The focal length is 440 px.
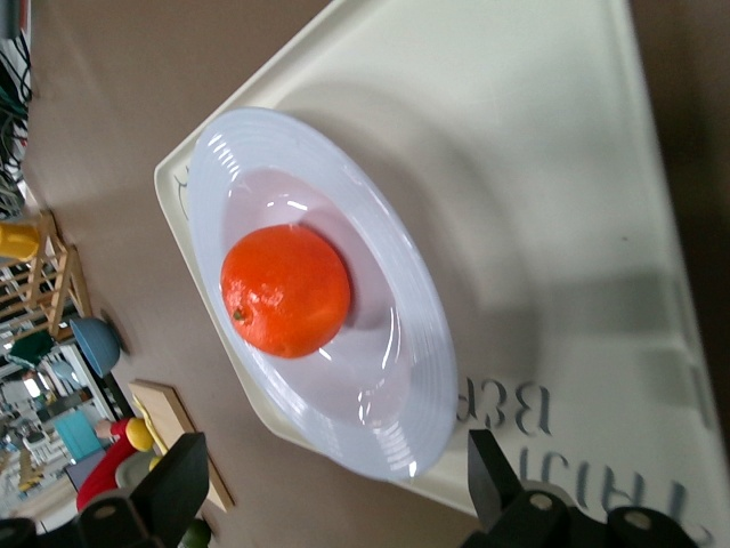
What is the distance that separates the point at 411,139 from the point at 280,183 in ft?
0.26

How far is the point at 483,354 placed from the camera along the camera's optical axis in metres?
0.21

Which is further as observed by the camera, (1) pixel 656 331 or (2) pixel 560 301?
(2) pixel 560 301

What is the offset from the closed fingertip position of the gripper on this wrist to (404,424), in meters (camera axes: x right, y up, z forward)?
(0.030, -0.017, 0.066)

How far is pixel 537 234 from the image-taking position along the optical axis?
0.546 feet

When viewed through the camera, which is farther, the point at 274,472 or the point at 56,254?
the point at 56,254

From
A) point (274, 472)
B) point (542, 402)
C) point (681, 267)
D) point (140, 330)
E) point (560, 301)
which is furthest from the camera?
point (140, 330)

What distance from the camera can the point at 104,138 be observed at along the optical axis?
18.86 inches

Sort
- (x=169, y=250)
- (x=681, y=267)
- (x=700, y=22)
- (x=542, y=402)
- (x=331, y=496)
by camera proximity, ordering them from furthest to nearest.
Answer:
(x=169, y=250) → (x=331, y=496) → (x=542, y=402) → (x=681, y=267) → (x=700, y=22)

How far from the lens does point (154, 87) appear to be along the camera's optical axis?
34.7 centimetres

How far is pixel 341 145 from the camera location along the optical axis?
0.728 ft

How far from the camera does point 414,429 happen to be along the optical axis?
0.22 m

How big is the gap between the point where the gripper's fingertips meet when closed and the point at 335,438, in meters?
0.14

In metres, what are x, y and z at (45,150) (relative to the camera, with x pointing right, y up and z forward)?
(-0.521, 0.203, 0.706)

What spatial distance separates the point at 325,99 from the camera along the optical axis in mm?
216

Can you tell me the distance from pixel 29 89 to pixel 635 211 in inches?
30.39

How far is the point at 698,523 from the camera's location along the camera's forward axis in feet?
0.54

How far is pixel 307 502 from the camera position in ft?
1.58

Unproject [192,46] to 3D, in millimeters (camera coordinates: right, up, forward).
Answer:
(-115, 150, 286)

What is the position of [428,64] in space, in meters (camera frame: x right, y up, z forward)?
(0.023, 0.082, 0.170)

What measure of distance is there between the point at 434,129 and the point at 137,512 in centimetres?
16.1

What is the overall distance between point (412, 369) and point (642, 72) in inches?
5.50

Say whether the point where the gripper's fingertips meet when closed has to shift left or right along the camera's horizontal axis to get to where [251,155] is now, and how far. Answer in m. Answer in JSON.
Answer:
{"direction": "left", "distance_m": 0.048}

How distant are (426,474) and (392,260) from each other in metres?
0.17

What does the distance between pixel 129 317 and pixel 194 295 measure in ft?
1.17

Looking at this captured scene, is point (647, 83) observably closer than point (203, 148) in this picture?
Yes

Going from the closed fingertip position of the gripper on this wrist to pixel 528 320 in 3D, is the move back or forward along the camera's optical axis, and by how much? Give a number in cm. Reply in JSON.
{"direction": "forward", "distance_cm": 2.1}
